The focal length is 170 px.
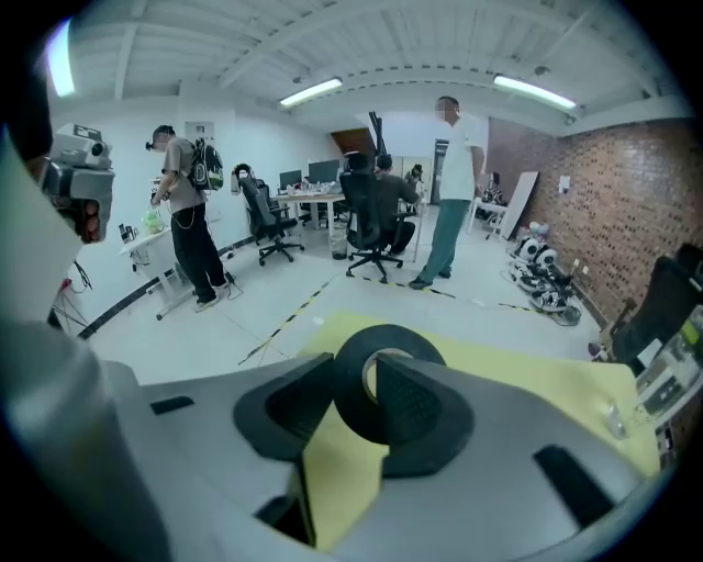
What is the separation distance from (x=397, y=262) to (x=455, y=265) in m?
0.808

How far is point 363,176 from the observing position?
1.201 meters

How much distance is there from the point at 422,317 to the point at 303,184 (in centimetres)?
281.0

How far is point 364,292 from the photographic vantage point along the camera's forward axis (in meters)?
1.551

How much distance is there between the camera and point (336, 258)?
85.52 inches

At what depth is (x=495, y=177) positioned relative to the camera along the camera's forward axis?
419.9 cm

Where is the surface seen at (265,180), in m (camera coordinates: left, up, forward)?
(1.868, 2.012, 2.968)

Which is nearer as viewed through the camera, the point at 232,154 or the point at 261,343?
the point at 261,343

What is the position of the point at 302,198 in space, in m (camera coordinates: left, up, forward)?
(0.750, 1.140, 2.237)

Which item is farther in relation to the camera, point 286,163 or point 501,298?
point 286,163

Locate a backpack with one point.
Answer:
[207, 166]

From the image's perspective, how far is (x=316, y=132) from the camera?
12.894ft

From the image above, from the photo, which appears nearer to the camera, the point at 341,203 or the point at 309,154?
the point at 341,203

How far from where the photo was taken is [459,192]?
3.704 ft

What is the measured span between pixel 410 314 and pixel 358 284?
0.599 m

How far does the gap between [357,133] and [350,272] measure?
17.468 feet

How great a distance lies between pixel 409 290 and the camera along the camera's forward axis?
5.127 feet

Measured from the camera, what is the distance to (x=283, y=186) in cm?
312.0
